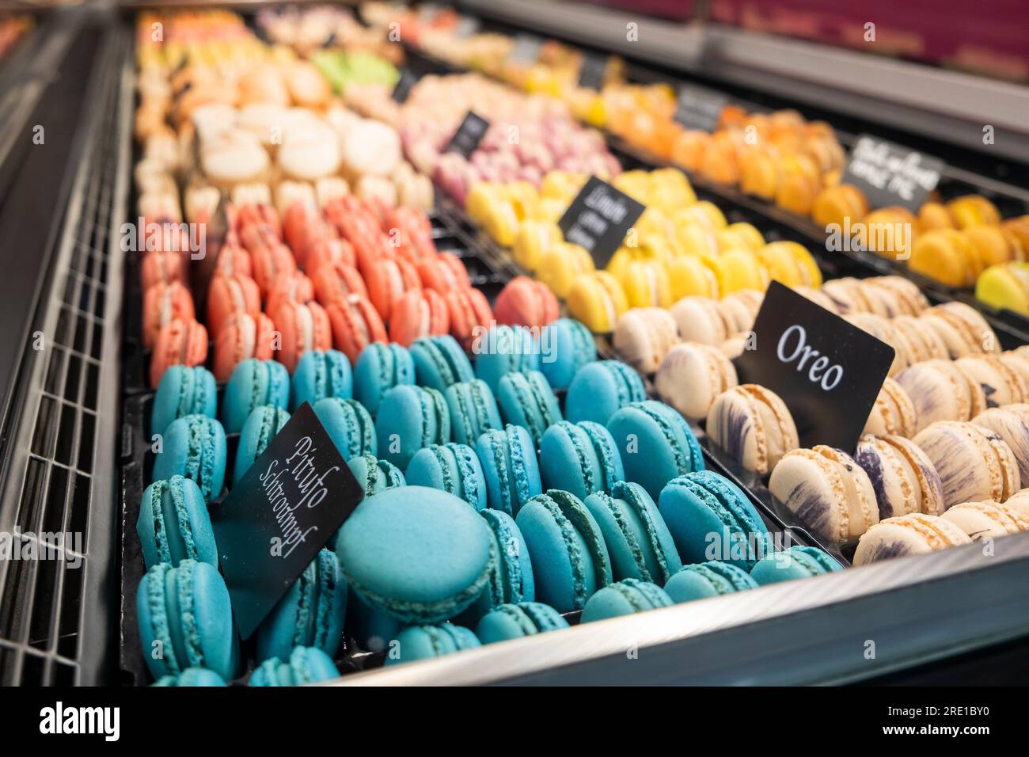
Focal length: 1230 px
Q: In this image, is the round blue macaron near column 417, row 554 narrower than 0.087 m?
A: Yep.
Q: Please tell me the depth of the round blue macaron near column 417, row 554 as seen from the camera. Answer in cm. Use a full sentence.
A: The depth of the round blue macaron near column 417, row 554 is 36.7 cm.
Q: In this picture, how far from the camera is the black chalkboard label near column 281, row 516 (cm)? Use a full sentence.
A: From the lens, the black chalkboard label near column 281, row 516 is about 38.4 cm away.
